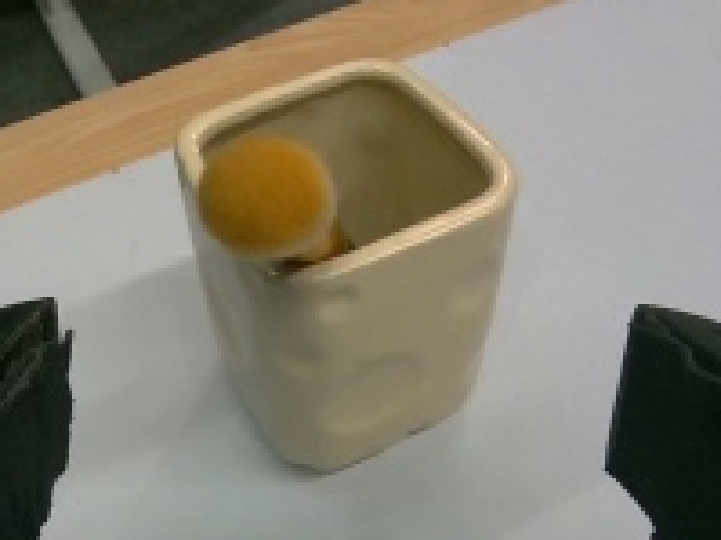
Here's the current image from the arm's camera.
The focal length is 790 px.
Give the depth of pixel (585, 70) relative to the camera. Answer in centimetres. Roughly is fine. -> That's 44 centimetres.
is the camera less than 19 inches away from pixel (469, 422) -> yes
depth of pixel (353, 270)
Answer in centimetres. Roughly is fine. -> Estimated at 20 centimetres.
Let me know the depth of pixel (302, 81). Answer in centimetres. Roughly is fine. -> Approximately 25 centimetres.
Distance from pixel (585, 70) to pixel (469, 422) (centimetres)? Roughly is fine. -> Straight line: 23 centimetres.
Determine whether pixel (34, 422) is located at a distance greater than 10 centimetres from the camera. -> no
